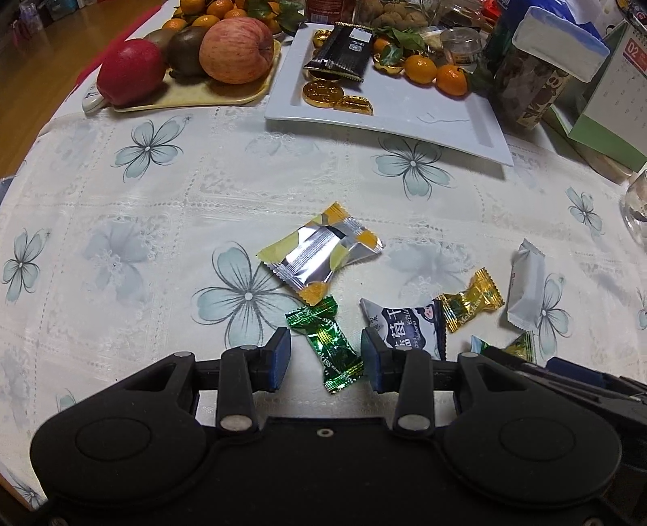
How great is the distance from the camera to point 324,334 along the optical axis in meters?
0.191

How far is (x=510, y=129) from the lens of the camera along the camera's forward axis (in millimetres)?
310

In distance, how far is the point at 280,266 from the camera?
0.655 feet

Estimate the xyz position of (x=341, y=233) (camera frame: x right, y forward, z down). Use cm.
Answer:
(1.0, 21.0, -2.1)

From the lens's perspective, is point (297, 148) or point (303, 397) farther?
point (297, 148)

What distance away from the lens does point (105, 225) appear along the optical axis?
210 mm

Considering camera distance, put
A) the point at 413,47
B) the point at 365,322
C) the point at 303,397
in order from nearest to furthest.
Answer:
the point at 303,397 < the point at 365,322 < the point at 413,47

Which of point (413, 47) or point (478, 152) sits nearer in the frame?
point (478, 152)

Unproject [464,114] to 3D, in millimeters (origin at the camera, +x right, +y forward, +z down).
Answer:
(163, 301, -178)

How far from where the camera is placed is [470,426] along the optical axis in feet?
0.180

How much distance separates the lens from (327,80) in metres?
0.284

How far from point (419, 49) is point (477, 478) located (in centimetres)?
40.7

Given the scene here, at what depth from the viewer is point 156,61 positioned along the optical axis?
0.230 metres

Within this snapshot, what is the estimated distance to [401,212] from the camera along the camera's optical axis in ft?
0.792

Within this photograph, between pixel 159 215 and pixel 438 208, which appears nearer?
pixel 159 215

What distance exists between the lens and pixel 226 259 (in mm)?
212

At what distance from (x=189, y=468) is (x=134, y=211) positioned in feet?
0.777

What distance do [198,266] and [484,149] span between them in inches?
11.24

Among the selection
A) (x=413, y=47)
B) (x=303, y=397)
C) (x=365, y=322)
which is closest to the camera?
(x=303, y=397)

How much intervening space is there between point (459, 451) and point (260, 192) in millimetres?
224

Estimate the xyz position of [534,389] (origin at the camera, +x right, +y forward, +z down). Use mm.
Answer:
(58, 64, 35)

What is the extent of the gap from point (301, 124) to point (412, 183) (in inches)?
4.65

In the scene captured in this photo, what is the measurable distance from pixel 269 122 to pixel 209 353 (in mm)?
210
